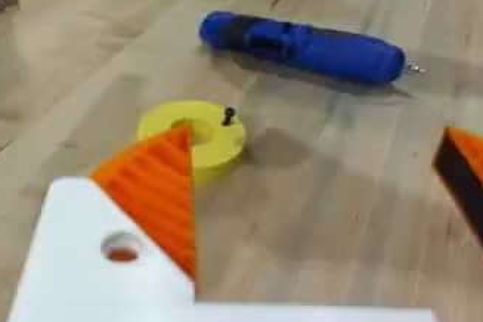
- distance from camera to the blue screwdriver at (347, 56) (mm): 511
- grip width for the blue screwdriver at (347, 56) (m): 0.043
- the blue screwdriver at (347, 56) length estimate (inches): 9.2
